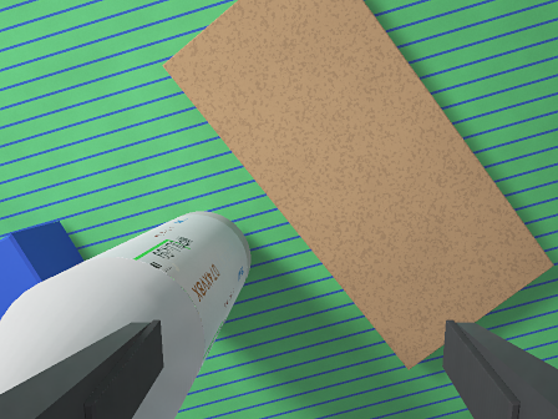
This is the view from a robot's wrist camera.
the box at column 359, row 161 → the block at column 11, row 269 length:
19.8 cm.
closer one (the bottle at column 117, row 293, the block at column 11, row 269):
The bottle.
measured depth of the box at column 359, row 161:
21.8 cm.
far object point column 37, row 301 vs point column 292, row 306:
Point column 292, row 306.
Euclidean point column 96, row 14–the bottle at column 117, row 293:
20.0 cm.
